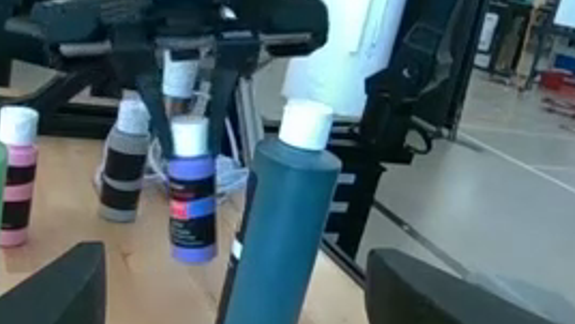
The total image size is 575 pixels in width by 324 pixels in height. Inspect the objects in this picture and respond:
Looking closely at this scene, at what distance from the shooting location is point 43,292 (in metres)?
0.083

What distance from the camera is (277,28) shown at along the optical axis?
449mm

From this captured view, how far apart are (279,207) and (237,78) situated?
0.337 feet

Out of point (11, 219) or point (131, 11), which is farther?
point (11, 219)

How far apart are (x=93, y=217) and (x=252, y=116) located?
0.249 meters

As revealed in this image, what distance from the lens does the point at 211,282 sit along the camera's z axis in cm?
50.7

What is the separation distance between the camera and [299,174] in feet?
1.229

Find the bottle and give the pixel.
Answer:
(192, 196)

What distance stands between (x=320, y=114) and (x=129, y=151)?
0.726 feet

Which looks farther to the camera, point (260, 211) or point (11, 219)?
point (11, 219)

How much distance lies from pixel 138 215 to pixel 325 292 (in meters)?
0.165

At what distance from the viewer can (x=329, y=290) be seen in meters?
0.538

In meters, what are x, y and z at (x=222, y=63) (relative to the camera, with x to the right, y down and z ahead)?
(-0.041, -0.060, 0.424)

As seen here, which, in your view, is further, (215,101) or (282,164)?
(215,101)

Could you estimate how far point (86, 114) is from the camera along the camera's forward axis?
2.386 ft

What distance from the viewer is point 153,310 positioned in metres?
0.454

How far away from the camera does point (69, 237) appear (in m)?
0.519

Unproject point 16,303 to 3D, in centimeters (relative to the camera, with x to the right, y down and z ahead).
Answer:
(-3.2, 1.7, 7.9)
